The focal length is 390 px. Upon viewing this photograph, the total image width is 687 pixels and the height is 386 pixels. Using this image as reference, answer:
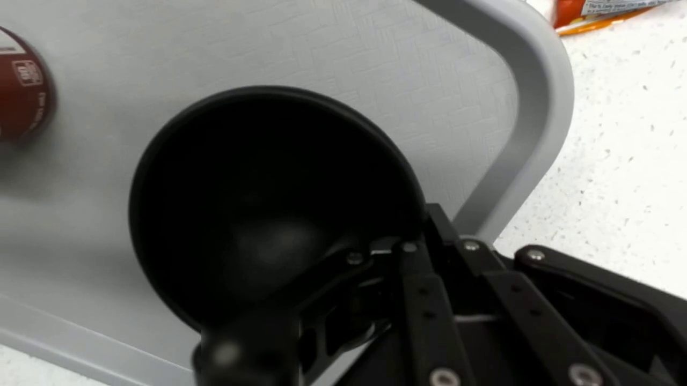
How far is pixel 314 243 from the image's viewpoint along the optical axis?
0.675 feet

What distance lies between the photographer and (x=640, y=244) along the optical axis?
0.754 feet

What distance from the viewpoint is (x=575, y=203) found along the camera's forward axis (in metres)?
0.222

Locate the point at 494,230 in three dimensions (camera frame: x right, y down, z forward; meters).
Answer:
(0.078, 0.022, 0.209)

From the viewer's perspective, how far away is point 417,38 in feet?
0.625

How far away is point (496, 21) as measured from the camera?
177 mm

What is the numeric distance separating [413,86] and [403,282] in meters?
0.126

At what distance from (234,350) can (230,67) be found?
0.494 feet

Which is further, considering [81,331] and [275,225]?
[81,331]

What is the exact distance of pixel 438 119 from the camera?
0.669 ft

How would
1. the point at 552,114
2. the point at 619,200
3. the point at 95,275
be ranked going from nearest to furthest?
the point at 552,114 < the point at 619,200 < the point at 95,275

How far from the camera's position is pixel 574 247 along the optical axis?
0.231m

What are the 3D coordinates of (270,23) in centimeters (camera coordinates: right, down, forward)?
(-3.7, -8.0, 18.9)

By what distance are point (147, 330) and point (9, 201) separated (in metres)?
0.110

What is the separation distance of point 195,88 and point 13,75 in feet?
0.251

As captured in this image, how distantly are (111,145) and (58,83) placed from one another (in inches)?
1.51

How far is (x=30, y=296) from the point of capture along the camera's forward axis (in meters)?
0.247

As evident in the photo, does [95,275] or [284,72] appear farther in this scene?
[95,275]

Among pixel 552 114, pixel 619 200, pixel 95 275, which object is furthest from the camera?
pixel 95 275

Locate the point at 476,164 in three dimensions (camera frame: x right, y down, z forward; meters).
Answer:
(0.070, -0.013, 0.212)

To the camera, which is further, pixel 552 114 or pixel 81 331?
pixel 81 331

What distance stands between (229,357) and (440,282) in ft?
0.172

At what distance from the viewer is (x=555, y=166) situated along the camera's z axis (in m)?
0.214
